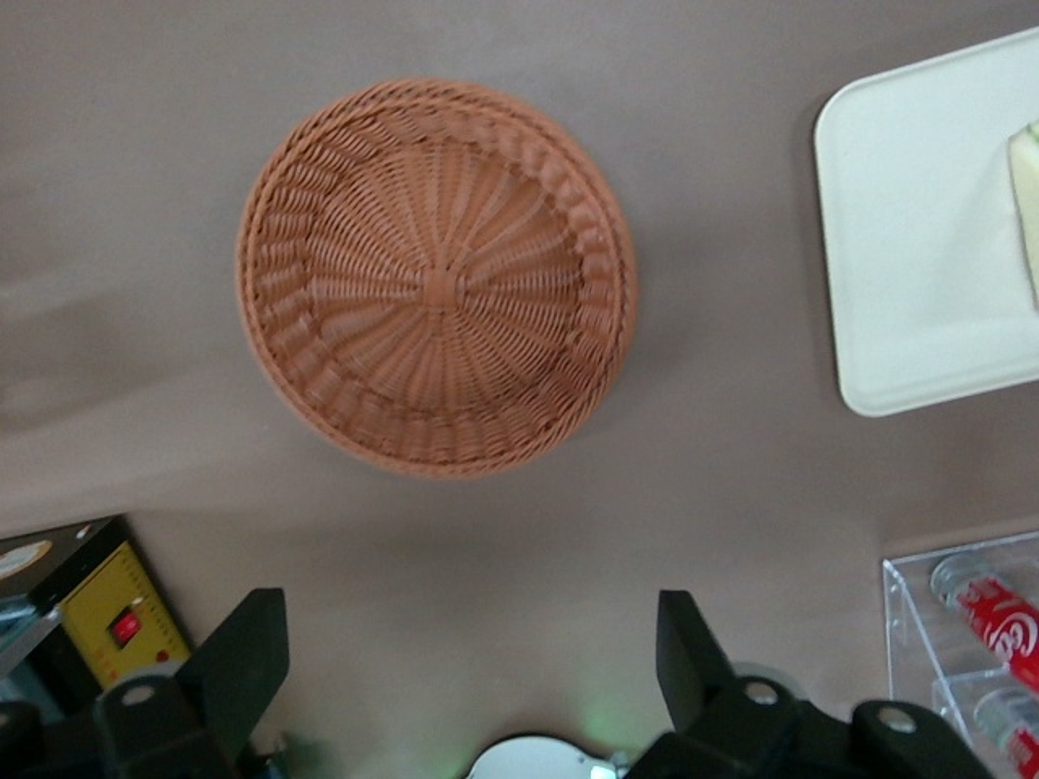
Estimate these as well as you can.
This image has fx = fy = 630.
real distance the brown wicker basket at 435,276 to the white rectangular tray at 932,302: 0.400 m
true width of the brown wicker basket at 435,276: 0.286 m
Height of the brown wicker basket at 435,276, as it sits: 0.060 m
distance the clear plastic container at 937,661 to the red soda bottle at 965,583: 0.075 m
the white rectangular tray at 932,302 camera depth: 0.505 m
